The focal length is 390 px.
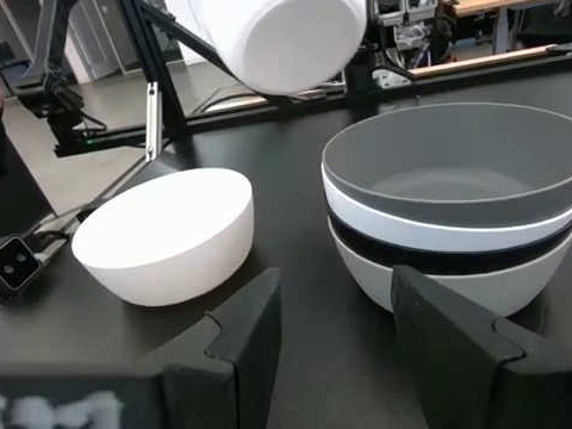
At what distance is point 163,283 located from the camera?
0.950 feet

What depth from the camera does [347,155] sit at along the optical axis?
28.3 centimetres

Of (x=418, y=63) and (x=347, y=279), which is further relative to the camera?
(x=418, y=63)

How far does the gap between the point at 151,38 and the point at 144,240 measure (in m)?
0.432

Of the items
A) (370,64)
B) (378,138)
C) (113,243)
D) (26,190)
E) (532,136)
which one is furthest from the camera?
(26,190)

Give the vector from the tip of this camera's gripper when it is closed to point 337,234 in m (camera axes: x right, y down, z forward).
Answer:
(0.018, -0.007, 0.133)

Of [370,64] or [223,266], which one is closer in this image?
[223,266]

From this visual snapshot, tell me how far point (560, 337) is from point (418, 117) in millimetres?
180

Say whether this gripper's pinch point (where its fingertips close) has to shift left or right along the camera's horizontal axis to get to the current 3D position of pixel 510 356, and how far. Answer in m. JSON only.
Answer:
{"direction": "right", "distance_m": 0.020}

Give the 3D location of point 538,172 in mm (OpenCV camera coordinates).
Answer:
(167, -28, 248)

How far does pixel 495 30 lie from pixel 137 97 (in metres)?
3.265

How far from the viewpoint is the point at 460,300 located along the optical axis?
0.262ft

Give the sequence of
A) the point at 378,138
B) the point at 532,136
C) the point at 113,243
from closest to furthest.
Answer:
the point at 532,136, the point at 378,138, the point at 113,243

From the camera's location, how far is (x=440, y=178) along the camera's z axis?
30.3 cm

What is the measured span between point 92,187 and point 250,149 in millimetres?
2723

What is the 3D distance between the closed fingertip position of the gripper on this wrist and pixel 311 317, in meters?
0.176

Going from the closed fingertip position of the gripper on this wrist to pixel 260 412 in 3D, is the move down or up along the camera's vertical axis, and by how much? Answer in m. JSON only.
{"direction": "down", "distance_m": 0.020}

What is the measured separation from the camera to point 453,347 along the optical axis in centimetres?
7.0

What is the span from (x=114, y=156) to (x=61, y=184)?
0.497 metres

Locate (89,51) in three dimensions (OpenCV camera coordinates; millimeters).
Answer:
(-2543, -2112, 5070)

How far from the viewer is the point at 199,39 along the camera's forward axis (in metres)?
0.653

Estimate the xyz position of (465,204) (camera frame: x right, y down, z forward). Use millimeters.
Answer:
(81, -5, 170)

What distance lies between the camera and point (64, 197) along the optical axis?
2.870 meters

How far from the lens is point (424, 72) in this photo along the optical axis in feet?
2.232

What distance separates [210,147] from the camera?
643 mm

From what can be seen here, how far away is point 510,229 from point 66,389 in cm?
18.7
